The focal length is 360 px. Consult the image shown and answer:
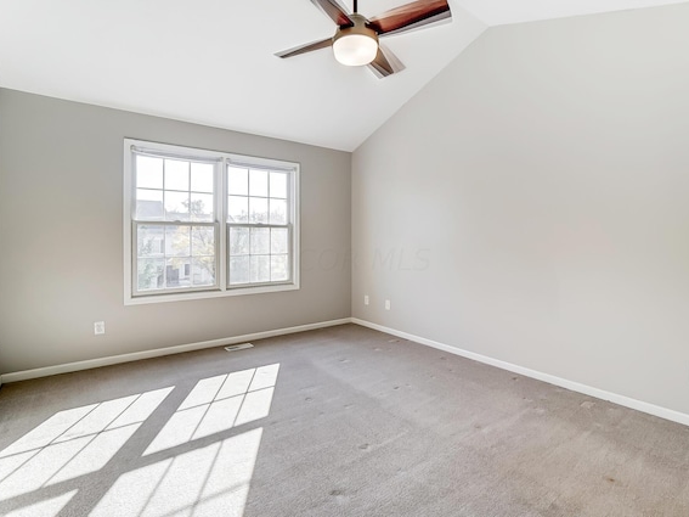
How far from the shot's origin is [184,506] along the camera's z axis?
5.51 ft

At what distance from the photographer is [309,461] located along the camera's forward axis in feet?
6.61

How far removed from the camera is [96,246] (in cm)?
350

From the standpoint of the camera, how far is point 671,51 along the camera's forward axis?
2.40m

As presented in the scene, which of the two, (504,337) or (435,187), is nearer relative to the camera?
(504,337)

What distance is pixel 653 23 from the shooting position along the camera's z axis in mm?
2468

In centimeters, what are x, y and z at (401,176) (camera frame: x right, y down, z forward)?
(72, -102, 449)

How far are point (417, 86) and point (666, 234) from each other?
111 inches

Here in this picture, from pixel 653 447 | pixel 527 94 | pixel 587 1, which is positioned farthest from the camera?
pixel 527 94

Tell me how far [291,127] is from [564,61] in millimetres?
2869

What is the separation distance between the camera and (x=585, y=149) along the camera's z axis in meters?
2.85

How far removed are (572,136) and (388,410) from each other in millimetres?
2638

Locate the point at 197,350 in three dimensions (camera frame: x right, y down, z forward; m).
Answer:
(-1.63, 1.03, 4.04)

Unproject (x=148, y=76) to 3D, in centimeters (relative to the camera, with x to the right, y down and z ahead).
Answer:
(-174, -163, 325)

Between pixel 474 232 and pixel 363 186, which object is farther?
pixel 363 186

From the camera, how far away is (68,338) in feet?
11.2

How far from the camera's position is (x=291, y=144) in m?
4.71

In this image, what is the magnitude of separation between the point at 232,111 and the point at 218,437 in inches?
126

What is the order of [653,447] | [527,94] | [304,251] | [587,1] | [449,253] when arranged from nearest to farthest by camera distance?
1. [653,447]
2. [587,1]
3. [527,94]
4. [449,253]
5. [304,251]

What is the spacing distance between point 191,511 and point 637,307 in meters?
3.12

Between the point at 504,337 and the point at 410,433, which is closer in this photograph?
the point at 410,433

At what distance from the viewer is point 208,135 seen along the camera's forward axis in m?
4.08

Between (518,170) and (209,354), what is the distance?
3627 millimetres
